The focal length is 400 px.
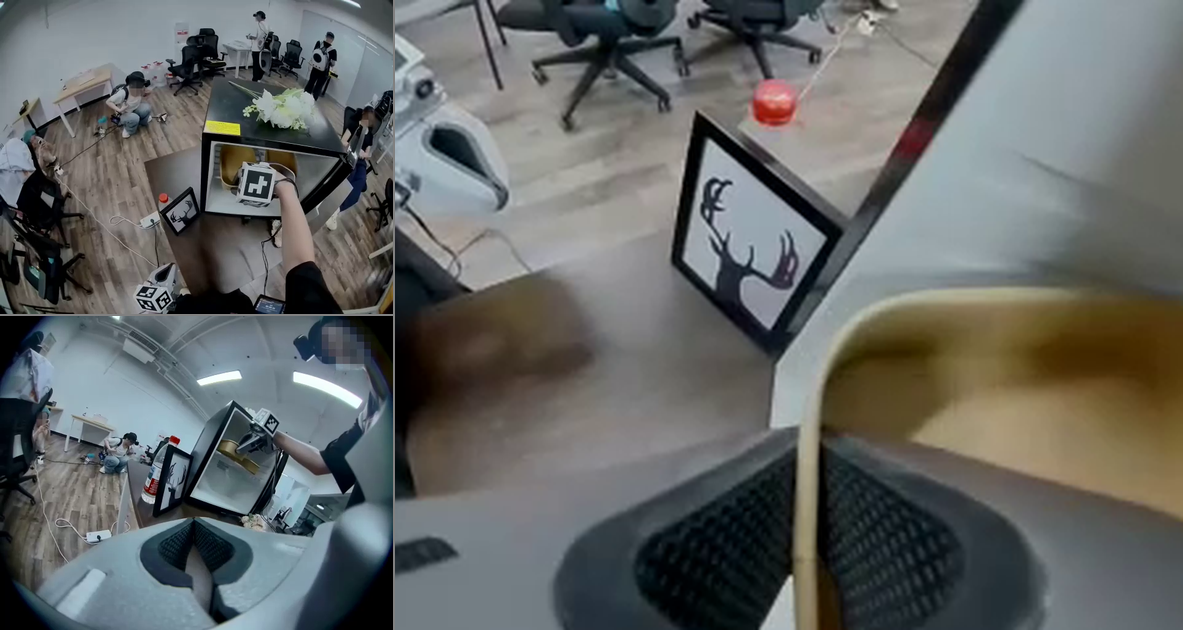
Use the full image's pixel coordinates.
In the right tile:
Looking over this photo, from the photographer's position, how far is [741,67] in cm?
159.7

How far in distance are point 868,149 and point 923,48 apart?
1028 millimetres

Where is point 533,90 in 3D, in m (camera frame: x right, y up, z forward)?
(-1.110, 0.895, 1.367)

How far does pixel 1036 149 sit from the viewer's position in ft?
0.26

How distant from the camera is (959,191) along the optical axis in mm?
102

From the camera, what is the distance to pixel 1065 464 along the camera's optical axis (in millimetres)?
139

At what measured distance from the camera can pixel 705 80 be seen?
153.0 cm

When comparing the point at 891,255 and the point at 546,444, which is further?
the point at 546,444

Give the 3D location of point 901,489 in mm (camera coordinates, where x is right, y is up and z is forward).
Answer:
(24, -39, 84)

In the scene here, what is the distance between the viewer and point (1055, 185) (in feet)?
0.29

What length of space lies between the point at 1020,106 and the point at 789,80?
6.097ft

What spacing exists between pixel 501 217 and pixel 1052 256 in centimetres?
155.1

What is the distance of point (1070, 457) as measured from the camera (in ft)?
0.46

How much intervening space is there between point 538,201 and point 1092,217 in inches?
60.29

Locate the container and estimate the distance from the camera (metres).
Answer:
[1065, 405], 0.140 metres

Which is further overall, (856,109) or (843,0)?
(843,0)

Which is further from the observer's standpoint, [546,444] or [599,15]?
[599,15]

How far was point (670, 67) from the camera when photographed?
1.52 m
